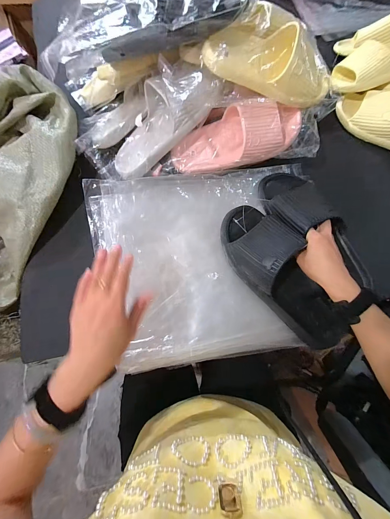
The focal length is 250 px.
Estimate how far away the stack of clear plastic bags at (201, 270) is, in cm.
43.0
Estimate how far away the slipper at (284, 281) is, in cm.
41.0
